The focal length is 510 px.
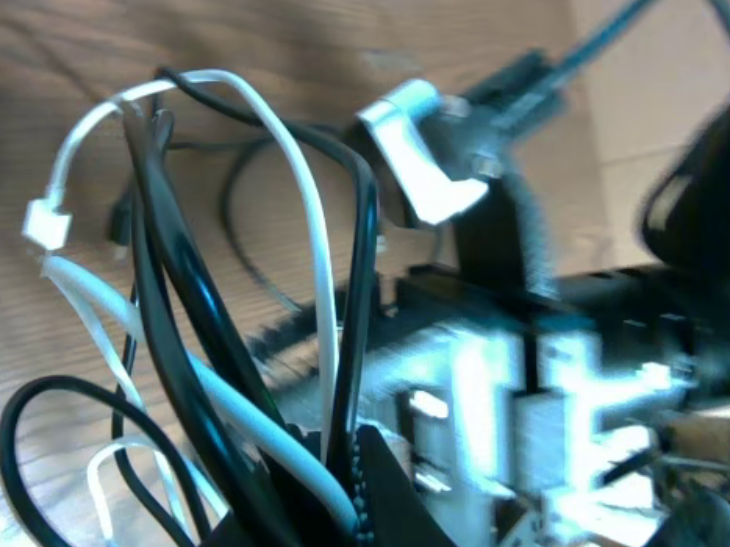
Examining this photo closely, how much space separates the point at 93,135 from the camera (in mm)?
252

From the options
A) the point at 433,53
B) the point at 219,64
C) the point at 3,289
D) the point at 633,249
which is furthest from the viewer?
the point at 633,249

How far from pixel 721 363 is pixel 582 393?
0.226 feet

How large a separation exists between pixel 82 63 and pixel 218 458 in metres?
0.260

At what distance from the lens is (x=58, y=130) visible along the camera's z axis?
239 millimetres

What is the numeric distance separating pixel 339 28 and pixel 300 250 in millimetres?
188

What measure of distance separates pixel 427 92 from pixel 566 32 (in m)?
0.762

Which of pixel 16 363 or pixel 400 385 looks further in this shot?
pixel 16 363

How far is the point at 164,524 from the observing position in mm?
250

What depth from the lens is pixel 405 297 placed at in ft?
0.490

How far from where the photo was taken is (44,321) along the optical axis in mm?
227

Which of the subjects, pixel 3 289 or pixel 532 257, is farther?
pixel 3 289

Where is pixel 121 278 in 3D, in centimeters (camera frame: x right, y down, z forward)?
(-12.7, 0.3, 25.6)

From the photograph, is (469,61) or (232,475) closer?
(232,475)

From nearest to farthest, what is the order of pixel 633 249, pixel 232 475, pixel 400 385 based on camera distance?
1. pixel 232 475
2. pixel 400 385
3. pixel 633 249

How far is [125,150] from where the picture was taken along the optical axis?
26.4 cm

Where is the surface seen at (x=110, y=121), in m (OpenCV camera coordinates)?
(-0.135, -0.081, 0.259)

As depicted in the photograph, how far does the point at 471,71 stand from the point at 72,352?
47.9 centimetres

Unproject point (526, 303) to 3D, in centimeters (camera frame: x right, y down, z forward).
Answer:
(4.4, 0.8, 14.2)

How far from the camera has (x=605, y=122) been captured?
0.816 meters

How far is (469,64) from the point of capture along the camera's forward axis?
550mm

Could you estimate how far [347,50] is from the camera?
0.406 metres

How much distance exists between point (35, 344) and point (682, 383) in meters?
0.258
